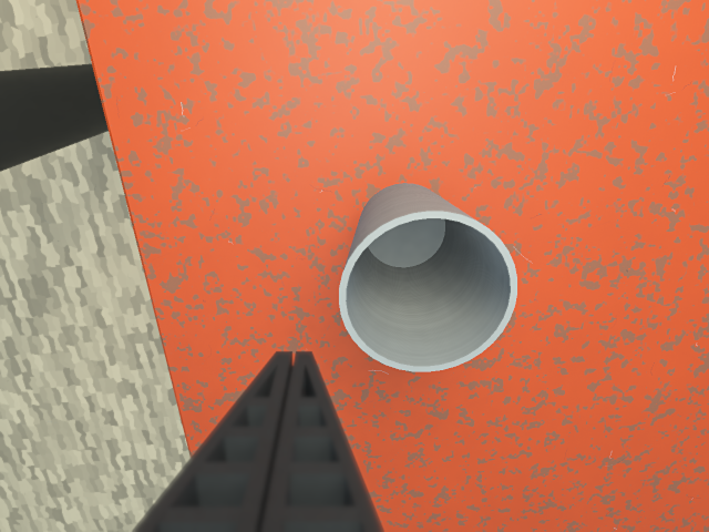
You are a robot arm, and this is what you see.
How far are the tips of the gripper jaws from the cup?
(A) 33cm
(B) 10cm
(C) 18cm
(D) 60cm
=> (C) 18cm
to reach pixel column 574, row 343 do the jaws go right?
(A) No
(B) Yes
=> (B) Yes
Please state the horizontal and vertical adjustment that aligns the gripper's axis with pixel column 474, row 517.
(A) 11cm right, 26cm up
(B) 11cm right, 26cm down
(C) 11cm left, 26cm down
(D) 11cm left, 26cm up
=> (B) 11cm right, 26cm down
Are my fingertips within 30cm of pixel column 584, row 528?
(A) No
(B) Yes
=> (A) No
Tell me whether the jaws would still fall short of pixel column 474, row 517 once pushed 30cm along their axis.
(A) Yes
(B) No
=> (B) No
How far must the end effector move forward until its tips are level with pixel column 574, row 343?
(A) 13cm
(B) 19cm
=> (B) 19cm
